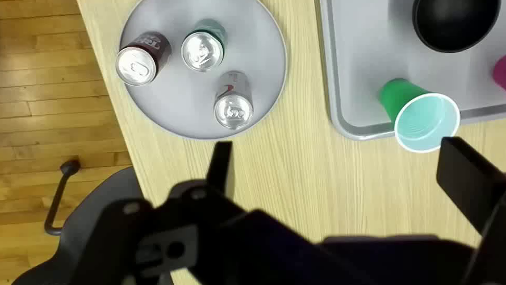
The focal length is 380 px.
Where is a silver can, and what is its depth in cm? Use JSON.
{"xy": [232, 106], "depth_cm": 53.0}
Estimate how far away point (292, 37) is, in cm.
60.7
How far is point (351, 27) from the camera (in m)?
0.601
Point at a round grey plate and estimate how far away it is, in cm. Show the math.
Location: (177, 110)
Edges: (134, 8), (271, 107)
Size in pixels = √((271 − 134)² + (107 − 8)²) = 169 px
True size ≈ 26.2 cm
Depth = focal length × true size / size in pixels = 380 × 26.2 / 169 = 58.9 cm
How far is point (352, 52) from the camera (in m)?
0.616
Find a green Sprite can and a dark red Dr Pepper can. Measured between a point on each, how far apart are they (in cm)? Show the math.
Green Sprite can: pixel (203, 49), depth ≈ 49.8 cm
Dark red Dr Pepper can: pixel (142, 59), depth ≈ 50.0 cm
Difference in the image plane ≈ 8.2 cm
Depth difference = 50.0 − 49.8 = 0.2 cm
Total distance = √(difference in the image plane² + depth difference²) = √(8.2² + 0.2²) = 8.2 cm
